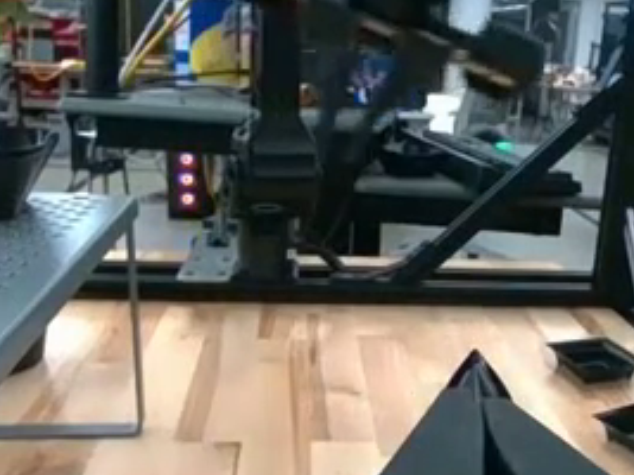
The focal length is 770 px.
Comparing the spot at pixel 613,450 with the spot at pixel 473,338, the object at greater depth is the spot at pixel 473,338.
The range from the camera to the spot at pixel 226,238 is 878 mm.
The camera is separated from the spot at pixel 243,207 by 740 mm.
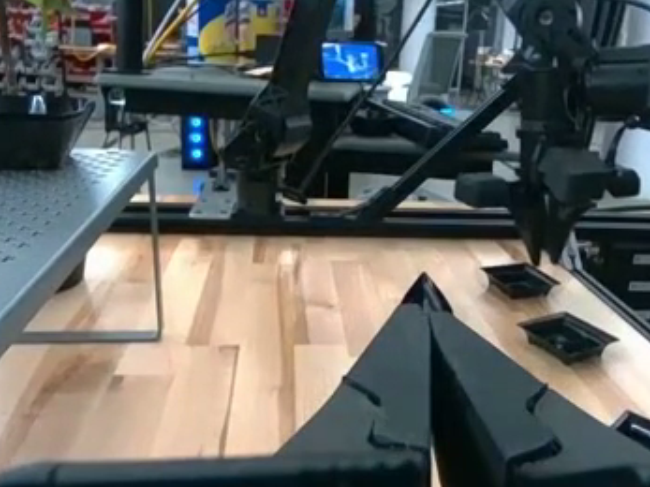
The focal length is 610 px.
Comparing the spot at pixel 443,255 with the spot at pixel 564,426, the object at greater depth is the spot at pixel 443,255.
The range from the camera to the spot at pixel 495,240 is 781 mm.
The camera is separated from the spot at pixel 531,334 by 540 mm.
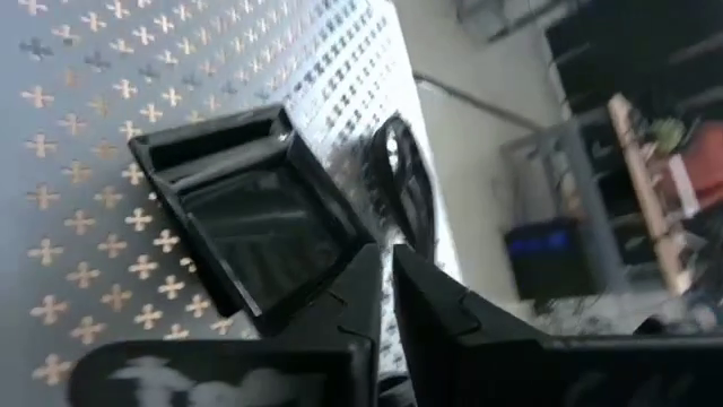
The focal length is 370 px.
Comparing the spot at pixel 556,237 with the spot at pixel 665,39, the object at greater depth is the spot at pixel 665,39.
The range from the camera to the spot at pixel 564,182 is 2615 mm.
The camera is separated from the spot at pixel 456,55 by 2560 mm.
